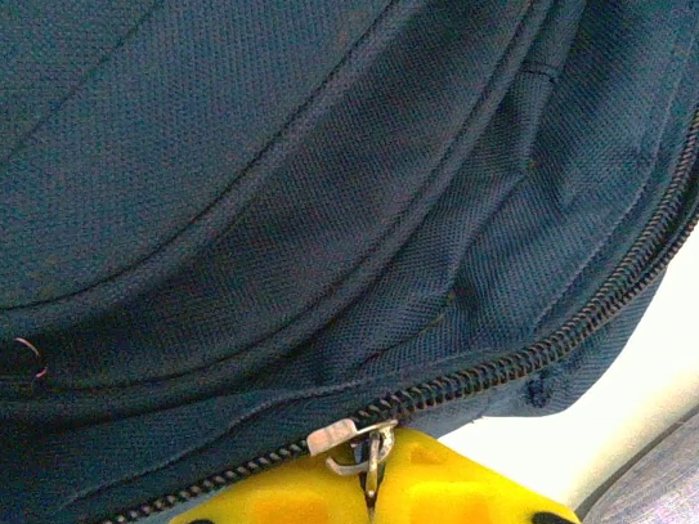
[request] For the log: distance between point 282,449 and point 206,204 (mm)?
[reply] 41 mm
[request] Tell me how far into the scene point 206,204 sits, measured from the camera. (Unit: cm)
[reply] 8.5 cm
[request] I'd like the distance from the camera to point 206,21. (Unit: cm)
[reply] 8.3 cm
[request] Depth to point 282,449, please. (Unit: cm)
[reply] 7.2 cm
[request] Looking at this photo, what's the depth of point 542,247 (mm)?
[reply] 106 mm
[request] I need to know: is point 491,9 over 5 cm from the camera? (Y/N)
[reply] Y
